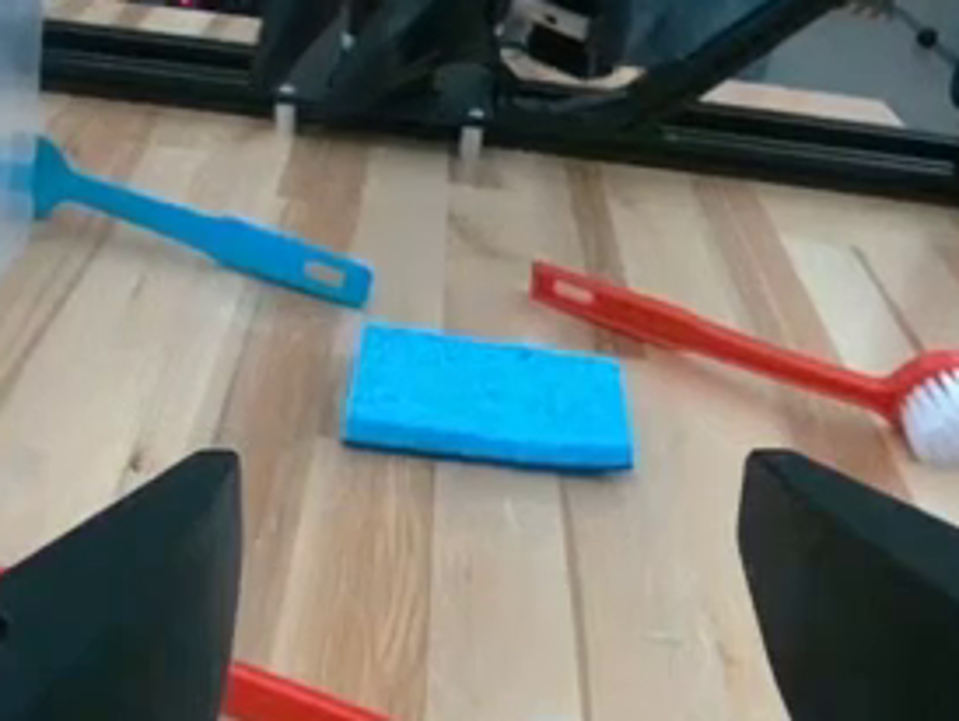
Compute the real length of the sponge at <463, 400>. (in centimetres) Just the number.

10.0

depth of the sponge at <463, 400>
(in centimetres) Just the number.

40.8

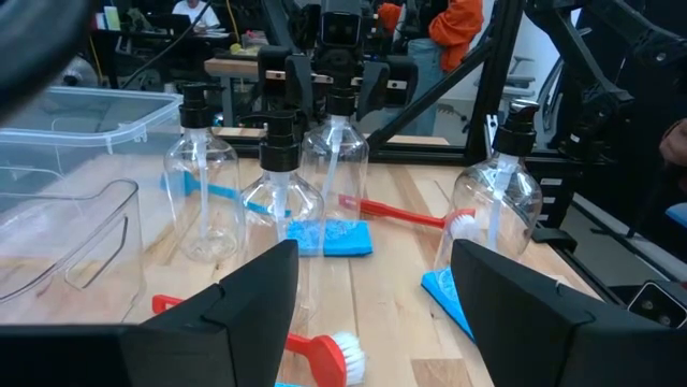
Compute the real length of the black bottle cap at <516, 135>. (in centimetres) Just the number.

4.2

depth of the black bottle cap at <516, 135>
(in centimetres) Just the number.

26.5

